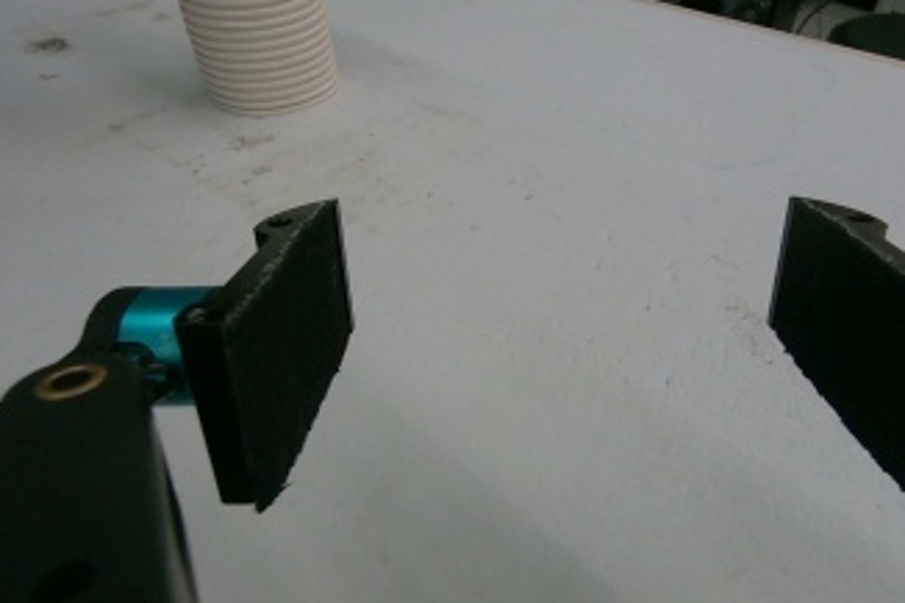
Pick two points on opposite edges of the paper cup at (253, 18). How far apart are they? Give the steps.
True span: about 6.6 cm
Endpoints: (189, 30), (320, 7)
Apparent span = sqrt((320 - 189)^2 + (30 - 7)^2) = 133 px
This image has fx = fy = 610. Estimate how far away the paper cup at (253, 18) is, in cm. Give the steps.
Distance = focal length * true span / apparent span = 610 * 6.6 / 133 = 30.3 cm
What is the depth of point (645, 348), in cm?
20.5
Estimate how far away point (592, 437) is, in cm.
17.8
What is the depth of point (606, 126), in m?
0.323
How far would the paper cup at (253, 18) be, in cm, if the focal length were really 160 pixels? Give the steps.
Distance = focal length * true span / apparent span = 160 * 6.6 / 133 = 7.9 cm
